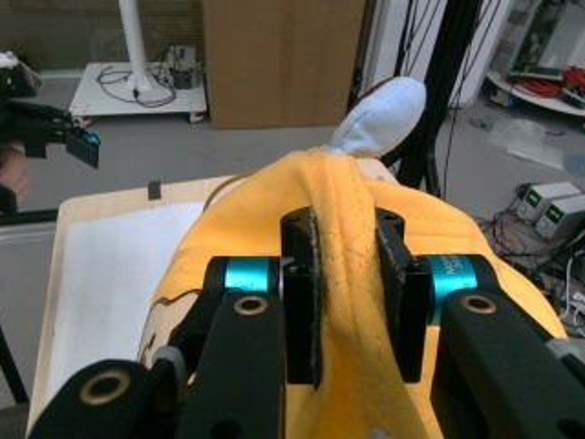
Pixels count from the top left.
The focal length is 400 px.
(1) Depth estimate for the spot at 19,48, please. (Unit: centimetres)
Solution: 234 cm
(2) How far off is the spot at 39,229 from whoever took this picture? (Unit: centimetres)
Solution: 148 cm
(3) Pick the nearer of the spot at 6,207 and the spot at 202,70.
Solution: The spot at 6,207
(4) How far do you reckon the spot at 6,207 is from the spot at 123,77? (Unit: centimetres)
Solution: 230 cm
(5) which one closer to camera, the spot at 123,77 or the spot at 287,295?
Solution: The spot at 287,295
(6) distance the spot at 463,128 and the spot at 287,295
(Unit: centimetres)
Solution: 259 cm
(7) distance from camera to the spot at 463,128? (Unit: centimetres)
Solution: 238 cm
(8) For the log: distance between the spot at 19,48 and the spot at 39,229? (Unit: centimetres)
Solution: 151 cm
